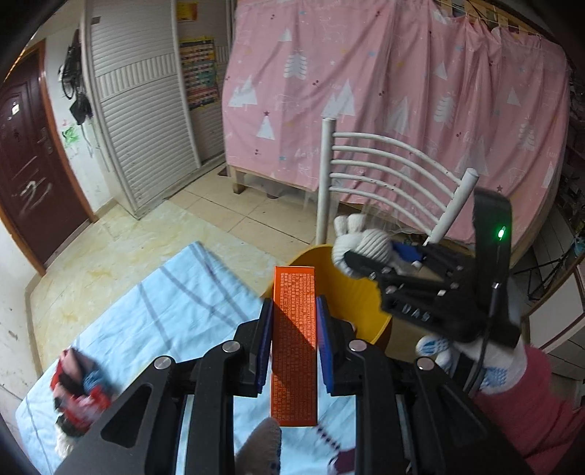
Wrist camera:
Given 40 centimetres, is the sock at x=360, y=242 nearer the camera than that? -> yes
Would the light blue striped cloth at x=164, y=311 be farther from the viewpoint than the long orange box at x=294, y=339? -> yes
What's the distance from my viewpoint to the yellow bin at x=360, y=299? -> 50.7 centimetres
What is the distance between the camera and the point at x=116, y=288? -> 110.2 centimetres
